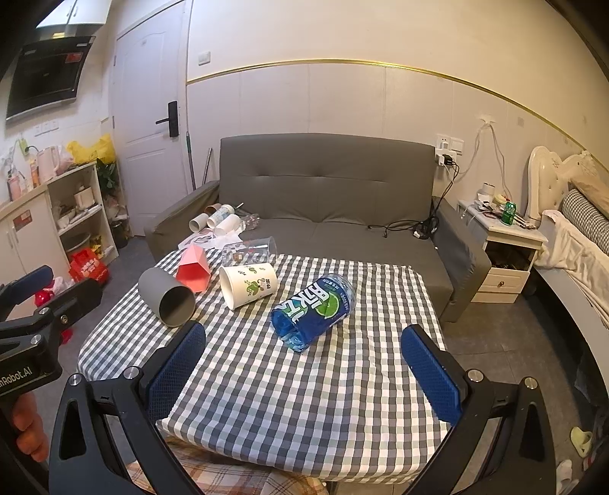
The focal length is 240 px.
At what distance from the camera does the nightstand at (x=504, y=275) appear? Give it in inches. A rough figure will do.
37 in
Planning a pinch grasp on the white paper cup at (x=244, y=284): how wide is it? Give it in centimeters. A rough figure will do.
6 cm
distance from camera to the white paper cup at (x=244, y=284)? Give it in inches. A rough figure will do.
14 in
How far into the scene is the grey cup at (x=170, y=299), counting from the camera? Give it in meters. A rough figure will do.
0.35 m
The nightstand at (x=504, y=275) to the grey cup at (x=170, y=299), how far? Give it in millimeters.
1444 mm
